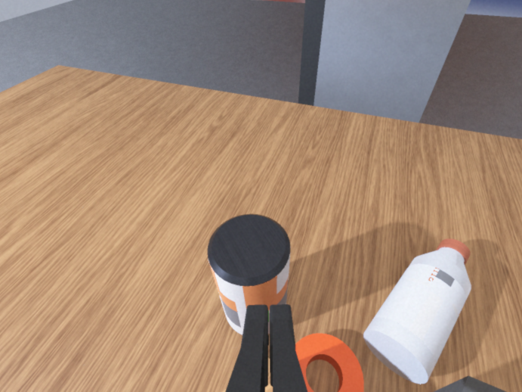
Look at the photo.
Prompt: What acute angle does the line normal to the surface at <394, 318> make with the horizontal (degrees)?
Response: 58°.

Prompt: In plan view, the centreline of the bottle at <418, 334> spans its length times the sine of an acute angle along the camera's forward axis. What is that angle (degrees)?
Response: 45°.

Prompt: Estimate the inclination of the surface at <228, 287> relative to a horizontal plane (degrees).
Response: 90°.

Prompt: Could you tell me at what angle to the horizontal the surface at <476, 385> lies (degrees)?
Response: 49°.

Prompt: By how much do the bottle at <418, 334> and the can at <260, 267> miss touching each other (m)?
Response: 0.076 meters.

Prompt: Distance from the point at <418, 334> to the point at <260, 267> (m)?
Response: 0.148 meters.

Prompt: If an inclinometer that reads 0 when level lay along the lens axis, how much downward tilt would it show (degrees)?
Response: 47°.

